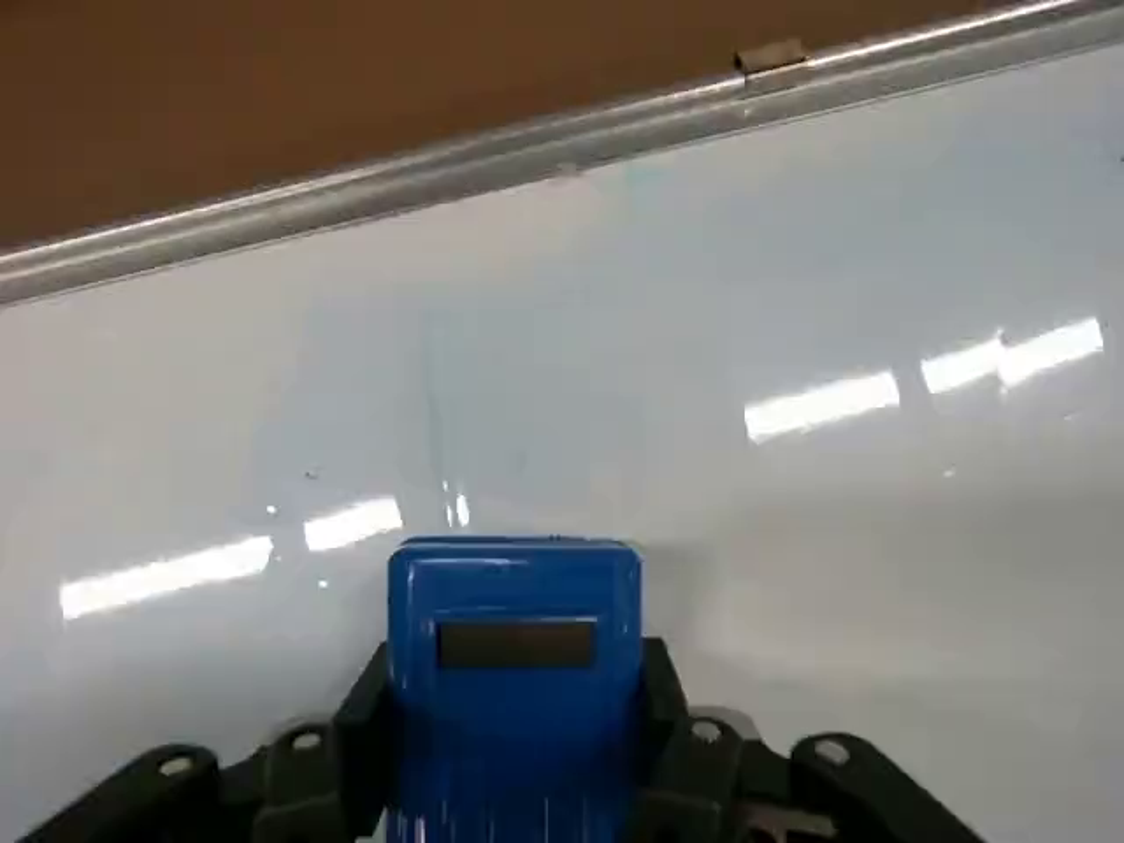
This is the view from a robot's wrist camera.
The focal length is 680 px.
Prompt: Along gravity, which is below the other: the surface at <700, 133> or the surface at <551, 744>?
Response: the surface at <700, 133>

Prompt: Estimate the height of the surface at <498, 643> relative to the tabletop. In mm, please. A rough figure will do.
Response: 41 mm

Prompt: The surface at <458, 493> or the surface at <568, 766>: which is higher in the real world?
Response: the surface at <568, 766>

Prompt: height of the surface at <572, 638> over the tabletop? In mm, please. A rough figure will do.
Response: 39 mm

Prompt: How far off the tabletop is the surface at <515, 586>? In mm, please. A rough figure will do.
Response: 41 mm

